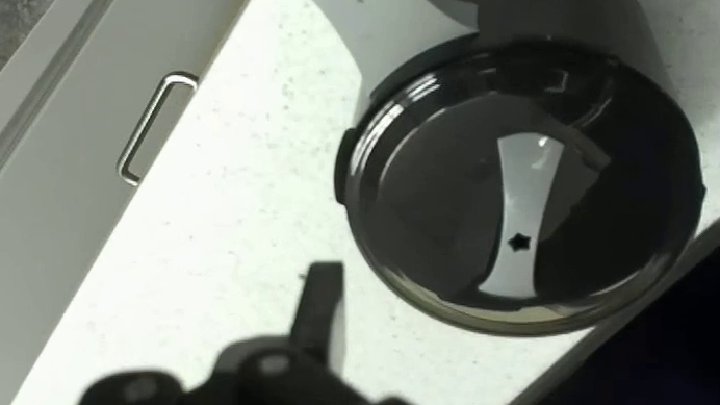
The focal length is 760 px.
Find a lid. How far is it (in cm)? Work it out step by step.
Position in the image: (518, 171)
Opposite edges: (372, 265), (680, 111)
Apparent size = √((680 − 372)² + (265 − 111)²) = 344 px
Real size ≈ 10.7 cm
Distance = focal length × real size / apparent size = 760 × 10.7 / 344 = 23.6 cm
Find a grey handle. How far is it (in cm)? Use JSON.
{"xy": [172, 82], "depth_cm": 44.8}
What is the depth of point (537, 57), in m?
0.197
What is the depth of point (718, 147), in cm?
33.1
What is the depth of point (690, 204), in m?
0.235
